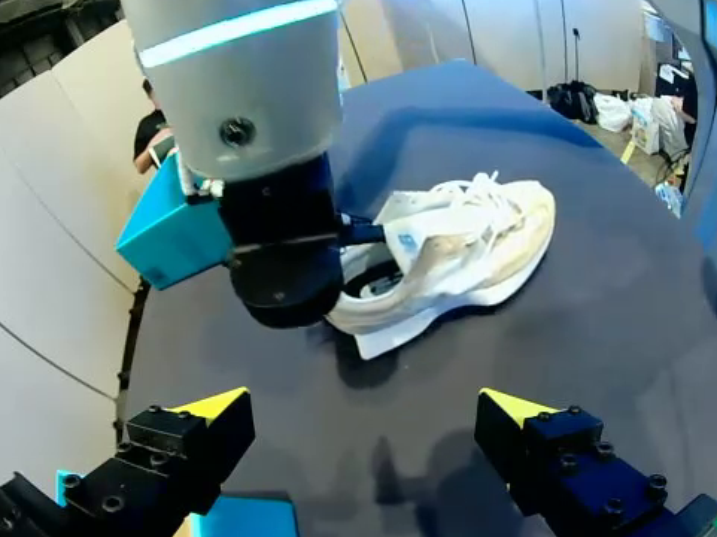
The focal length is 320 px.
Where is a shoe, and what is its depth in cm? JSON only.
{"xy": [467, 240], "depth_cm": 27.3}
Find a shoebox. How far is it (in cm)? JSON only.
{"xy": [172, 240], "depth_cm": 47.6}
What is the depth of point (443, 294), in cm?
28.9
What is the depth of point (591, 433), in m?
0.061
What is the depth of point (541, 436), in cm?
6.7
